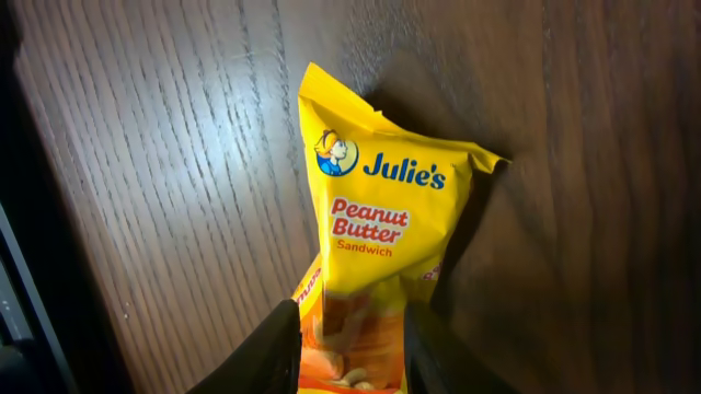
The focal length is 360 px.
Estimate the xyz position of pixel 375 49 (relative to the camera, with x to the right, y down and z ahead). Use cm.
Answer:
(1.0, -5.1, 12.3)

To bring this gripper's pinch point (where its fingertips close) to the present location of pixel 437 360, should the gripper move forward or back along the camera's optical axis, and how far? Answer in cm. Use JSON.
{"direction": "back", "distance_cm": 3.2}

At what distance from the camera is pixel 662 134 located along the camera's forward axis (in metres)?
0.110

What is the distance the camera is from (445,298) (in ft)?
0.442

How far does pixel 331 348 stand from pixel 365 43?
3.94 inches

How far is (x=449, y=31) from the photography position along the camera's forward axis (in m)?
0.117

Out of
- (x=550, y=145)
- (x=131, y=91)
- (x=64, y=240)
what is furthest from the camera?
(x=64, y=240)

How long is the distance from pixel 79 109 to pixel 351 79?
12.2 cm

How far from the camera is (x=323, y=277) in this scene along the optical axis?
10.0cm

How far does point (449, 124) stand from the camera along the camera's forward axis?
0.123 m

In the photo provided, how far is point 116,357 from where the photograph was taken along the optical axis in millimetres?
177

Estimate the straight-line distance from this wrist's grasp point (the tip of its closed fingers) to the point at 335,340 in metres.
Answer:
0.010

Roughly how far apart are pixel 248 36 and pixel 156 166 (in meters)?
0.068

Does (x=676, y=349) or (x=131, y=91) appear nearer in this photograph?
(x=676, y=349)

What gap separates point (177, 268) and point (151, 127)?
63 millimetres

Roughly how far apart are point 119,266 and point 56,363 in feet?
0.164

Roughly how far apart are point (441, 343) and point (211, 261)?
11.5 cm

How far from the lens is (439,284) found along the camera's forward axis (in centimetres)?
13.4

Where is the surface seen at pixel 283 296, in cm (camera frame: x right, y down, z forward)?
(-2.7, 4.2, 15.0)

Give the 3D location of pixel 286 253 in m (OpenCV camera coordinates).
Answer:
(-0.025, 0.024, 0.145)

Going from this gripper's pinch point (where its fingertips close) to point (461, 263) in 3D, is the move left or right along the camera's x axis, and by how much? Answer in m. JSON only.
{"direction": "right", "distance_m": 0.042}

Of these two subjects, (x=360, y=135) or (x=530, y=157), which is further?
(x=530, y=157)

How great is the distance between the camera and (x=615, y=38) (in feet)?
0.354

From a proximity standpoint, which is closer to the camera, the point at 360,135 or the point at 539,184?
the point at 360,135

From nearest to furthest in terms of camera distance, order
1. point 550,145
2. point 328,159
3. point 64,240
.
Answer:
point 328,159, point 550,145, point 64,240

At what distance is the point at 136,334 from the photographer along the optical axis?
17.1 centimetres

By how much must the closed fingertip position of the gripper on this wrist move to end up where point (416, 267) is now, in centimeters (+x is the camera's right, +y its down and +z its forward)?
(2.0, -1.4, 0.9)
